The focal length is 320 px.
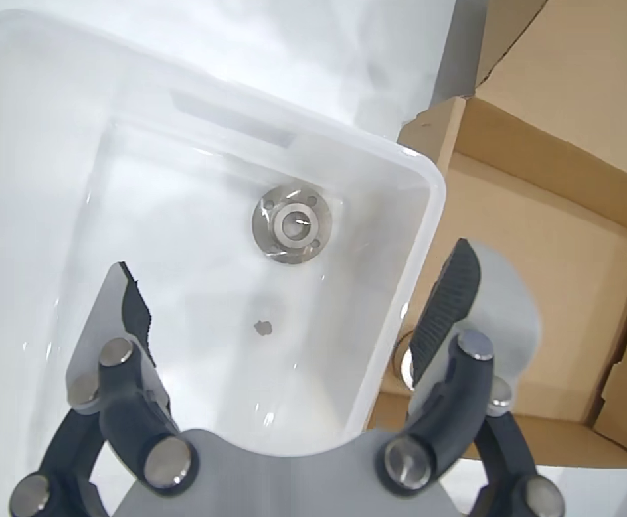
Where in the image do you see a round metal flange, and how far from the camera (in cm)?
(291,224), 23.4 cm

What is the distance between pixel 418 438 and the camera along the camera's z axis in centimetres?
6.5

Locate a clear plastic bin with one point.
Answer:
(207,79)

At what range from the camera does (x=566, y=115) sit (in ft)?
0.63

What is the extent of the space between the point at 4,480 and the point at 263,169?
297 millimetres

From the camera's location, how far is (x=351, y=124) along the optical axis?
0.749 feet

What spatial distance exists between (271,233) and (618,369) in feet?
1.23

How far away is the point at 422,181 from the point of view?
16.2 cm

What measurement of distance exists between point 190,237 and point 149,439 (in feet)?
0.57

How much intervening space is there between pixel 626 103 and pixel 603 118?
32 mm

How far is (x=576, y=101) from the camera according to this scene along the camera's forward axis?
0.638ft

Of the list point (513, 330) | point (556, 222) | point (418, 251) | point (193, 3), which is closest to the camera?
point (513, 330)

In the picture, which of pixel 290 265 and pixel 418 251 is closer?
pixel 418 251

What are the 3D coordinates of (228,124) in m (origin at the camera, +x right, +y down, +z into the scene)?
(-0.059, -0.089, 0.206)

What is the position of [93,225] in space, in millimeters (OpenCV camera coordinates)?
(-150, -20, 207)

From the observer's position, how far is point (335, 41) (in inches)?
8.45

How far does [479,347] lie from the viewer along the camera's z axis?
0.248 feet

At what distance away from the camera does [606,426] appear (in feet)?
1.04

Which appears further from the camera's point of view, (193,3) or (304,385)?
(304,385)
